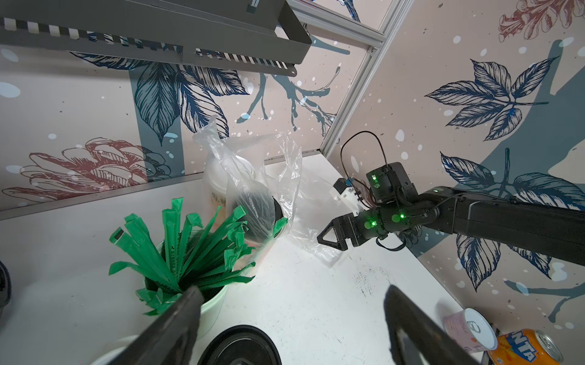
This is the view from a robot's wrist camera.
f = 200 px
Query: Could you estimate how far the straw cup at (189, 268) is from the camera?
Result: I'd estimate 29.2 cm.
Query: I need to know: is the spot at (112, 172) nearer the camera than the spot at (204, 324) is? Answer yes or no.
Result: No.
Query: How far would I have to move to get from the spot at (324, 140) to the spot at (154, 348) in a straight line?
Result: Estimated: 86.6 cm.
Query: how far apart the straw cup at (189, 268) and the spot at (112, 172)
Result: Roughly 34.0 cm.
Query: I need to know which of the spot at (341, 92) and the spot at (154, 348) is farther from the camera.
Result: The spot at (341, 92) is deeper.
Query: Compared to the spot at (55, 224), how much farther from the lens is the spot at (521, 257)?
Result: My estimate is 10.5 cm.
Query: At what distance from the camera does the spot at (324, 140) appear?
Result: I'd estimate 88.6 cm.
